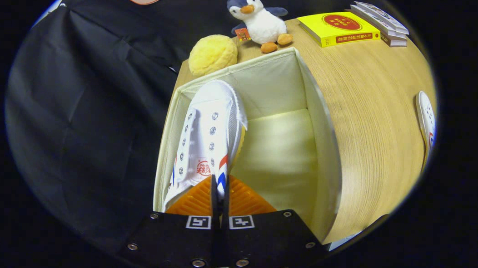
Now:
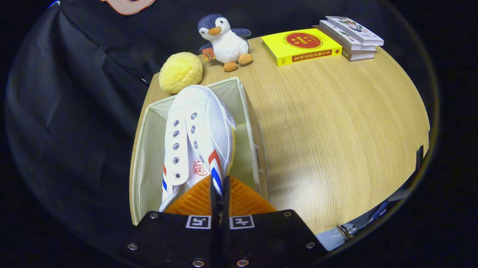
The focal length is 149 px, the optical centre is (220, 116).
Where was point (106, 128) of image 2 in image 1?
[134, 120]
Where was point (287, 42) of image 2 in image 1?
[326, 23]
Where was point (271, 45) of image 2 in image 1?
[311, 25]
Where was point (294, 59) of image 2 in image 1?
[338, 40]
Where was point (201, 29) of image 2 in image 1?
[232, 8]
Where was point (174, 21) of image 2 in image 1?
[199, 6]
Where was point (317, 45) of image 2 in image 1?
[357, 27]
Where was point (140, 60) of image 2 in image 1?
[166, 49]
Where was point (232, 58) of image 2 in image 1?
[270, 38]
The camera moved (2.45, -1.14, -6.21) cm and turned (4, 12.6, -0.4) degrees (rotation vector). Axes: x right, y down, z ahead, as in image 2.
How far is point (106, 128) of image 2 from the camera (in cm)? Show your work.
In image 1: (134, 120)
Lens distortion: too large to triangulate
Depth by eye ≈ 71.6 cm
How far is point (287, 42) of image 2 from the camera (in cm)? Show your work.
In image 1: (326, 23)
Lens distortion: too large to triangulate
Depth by eye ≈ 41.7 cm
